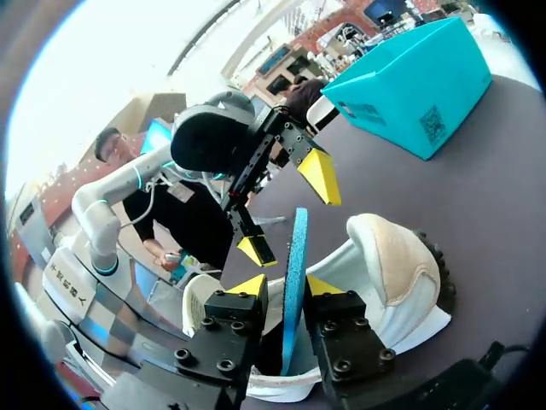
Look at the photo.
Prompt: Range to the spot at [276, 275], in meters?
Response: 0.333 m

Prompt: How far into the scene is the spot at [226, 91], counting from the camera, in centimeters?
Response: 19.6 cm

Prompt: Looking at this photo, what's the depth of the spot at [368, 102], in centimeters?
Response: 22.8 cm

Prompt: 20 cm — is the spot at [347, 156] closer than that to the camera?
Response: no

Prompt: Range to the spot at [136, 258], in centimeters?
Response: 184.1 cm

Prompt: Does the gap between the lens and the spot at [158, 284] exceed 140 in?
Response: no

